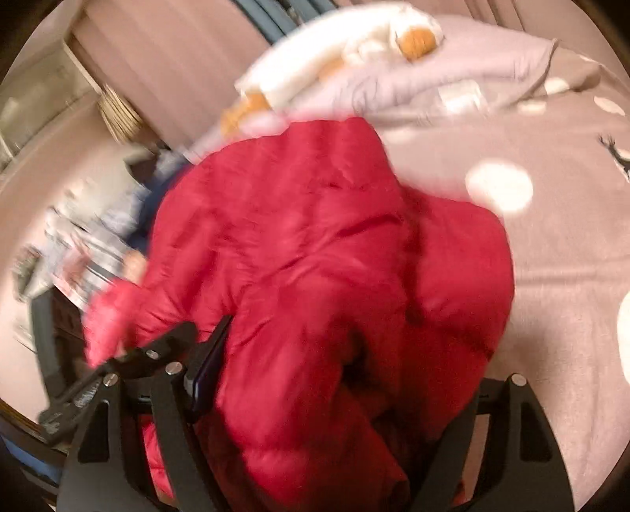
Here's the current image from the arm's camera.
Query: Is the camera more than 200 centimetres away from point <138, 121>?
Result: No
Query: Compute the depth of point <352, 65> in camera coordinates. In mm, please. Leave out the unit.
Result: 338
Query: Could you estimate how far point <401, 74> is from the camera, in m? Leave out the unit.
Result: 0.28
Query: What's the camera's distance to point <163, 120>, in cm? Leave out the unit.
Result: 120
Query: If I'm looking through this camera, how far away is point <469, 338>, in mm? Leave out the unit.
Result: 70
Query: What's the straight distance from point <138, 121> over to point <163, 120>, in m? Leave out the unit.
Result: 0.20
